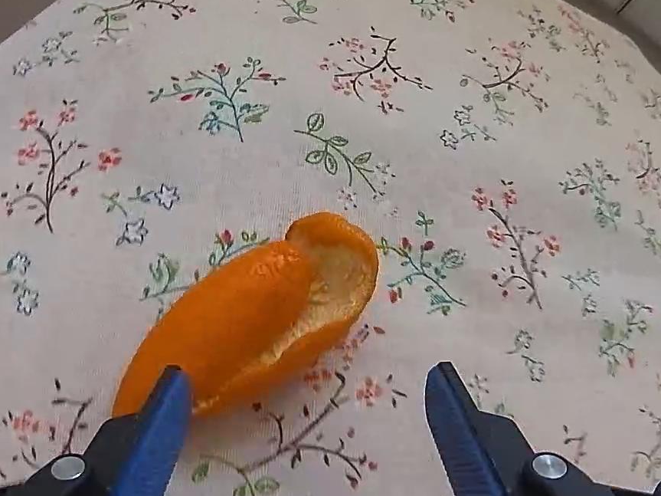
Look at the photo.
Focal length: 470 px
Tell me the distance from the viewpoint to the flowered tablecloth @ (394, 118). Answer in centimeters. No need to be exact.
The flowered tablecloth @ (394, 118) sits about 21 centimeters away.

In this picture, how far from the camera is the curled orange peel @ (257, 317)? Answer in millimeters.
Depth: 133 millimeters.

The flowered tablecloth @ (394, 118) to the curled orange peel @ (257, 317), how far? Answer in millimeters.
Roughly 122 millimeters.

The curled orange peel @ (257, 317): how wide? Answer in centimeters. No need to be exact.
Probably around 4 centimeters.

